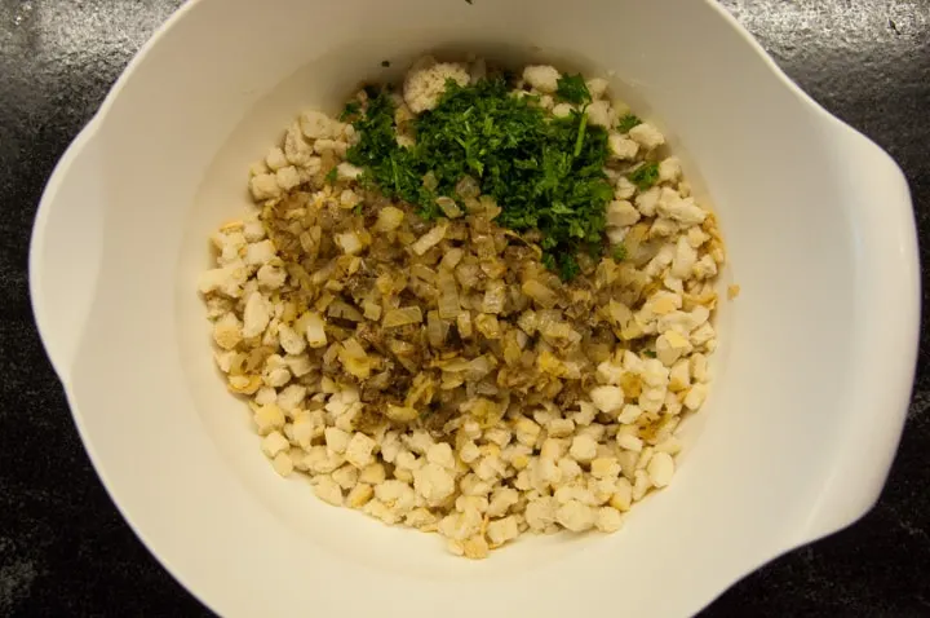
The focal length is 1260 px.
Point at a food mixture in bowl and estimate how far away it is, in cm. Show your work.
Position in the image: (472, 305)
Opposite edges: (204, 278), (712, 329)
Apparent size = √((712 - 204)² + (329 - 278)²) = 511 px
Physical size ≈ 16.9 cm
Distance = focal length × physical size / apparent size = 1260 × 16.9 / 511 = 41.7 cm
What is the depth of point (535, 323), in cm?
41.5
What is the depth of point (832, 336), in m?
0.375
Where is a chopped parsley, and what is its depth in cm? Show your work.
Position in the image: (499, 162)
Opposite edges: (354, 123), (612, 195)
Apparent size = √((612 - 354)² + (195 - 123)²) = 268 px
Physical size ≈ 8.8 cm
Distance = focal length × physical size / apparent size = 1260 × 8.8 / 268 = 41.4 cm
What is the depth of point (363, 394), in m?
0.419
